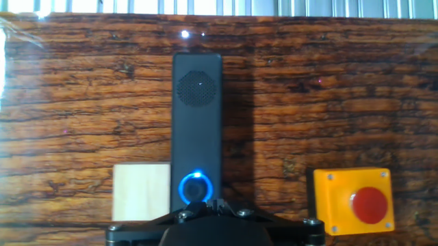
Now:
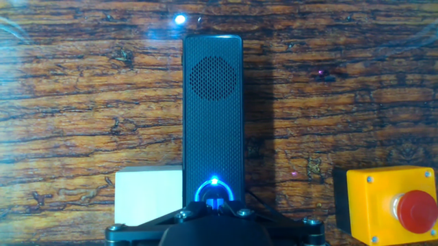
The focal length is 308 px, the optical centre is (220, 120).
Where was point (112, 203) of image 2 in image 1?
[112, 193]
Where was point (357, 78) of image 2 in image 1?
[329, 90]
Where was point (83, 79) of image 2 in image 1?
[91, 88]
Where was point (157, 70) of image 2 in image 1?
[153, 80]
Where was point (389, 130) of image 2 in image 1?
[359, 136]
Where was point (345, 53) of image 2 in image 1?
[318, 68]
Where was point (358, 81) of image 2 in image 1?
[330, 92]
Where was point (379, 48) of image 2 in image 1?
[351, 64]
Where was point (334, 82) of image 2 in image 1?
[308, 93]
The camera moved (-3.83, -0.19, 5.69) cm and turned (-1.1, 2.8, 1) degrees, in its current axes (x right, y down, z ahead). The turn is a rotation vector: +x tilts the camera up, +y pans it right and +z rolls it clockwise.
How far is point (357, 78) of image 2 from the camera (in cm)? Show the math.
Same point in image 1: (329, 90)
Lens distortion: small
Without the rotation = (329, 90) rotated by (1.1, -2.8, -1) degrees = (312, 83)
Disparity in x = 312 - 357 = -45 px
Pixels from centre = 312 - 220 = 92 px
Depth = (focal length · move right - pixels from centre · move ahead) / disparity = (308 · (-3.83) - 92 · 5.69) / (-45) = (-1179.64 - 523.48) / (-45) = -1703.12 / (-45) = 37.8 cm
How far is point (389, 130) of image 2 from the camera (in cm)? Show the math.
Same point in image 1: (359, 136)
Lens distortion: small
Without the rotation = (359, 136) rotated by (1.1, -2.8, -1) degrees = (341, 128)
Disparity in x = 341 - 389 = -48 px
Pixels from centre = 341 - 220 = 121 px
Depth = (focal length · move right - pixels from centre · move ahead) / disparity = (308 · (-3.83) - 121 · 5.69) / (-48) = (-1179.64 - 688.49) / (-48) = -1868.13 / (-48) = 38.9 cm
